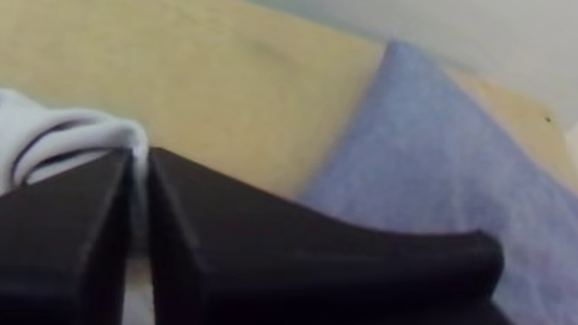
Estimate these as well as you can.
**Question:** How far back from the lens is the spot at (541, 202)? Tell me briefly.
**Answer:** 28.4 centimeters, roughly.

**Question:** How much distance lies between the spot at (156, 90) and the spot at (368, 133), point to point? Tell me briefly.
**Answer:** Around 10.5 centimeters, point to point.

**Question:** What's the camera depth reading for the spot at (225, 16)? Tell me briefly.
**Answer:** I'd say 28.8 centimeters.

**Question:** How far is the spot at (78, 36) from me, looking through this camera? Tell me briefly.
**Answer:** Around 22.6 centimeters.

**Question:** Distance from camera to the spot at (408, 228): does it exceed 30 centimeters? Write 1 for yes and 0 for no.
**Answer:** 0

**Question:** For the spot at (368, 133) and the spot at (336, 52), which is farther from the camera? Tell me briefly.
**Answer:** Probably the spot at (336, 52).

